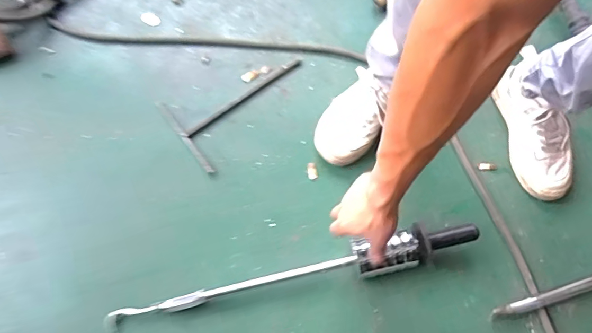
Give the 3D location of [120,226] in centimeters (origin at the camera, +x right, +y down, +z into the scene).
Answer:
(-31.6, 10.8, 72.4)

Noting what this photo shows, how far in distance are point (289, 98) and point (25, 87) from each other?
54.4cm

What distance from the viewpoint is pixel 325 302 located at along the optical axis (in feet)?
2.22

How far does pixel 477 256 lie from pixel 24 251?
0.80 meters

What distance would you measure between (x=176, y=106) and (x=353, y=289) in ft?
1.59

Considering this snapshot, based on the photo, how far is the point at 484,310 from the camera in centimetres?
67.2

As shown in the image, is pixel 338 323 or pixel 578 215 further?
pixel 578 215

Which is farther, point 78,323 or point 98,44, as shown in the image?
point 98,44

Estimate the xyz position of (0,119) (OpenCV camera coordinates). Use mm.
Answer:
(-593, -94, 805)

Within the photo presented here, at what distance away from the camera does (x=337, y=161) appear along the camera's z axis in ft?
2.39

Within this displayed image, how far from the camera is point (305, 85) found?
31.98 inches

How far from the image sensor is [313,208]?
0.73 metres

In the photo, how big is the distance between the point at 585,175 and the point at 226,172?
70.0 cm

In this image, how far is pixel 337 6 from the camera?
0.90 m

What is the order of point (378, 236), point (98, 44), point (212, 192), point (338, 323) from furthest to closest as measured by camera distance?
point (98, 44)
point (212, 192)
point (338, 323)
point (378, 236)

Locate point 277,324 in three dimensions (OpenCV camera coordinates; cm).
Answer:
(-3.1, 26.2, 66.4)

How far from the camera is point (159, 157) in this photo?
767 mm

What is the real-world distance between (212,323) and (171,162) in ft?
0.99

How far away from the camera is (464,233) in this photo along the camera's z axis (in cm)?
66.6

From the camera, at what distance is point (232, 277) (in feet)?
2.25

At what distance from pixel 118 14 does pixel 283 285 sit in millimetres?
681

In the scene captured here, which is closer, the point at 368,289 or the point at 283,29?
the point at 368,289

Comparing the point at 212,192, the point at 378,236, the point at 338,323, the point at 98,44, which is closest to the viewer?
the point at 378,236
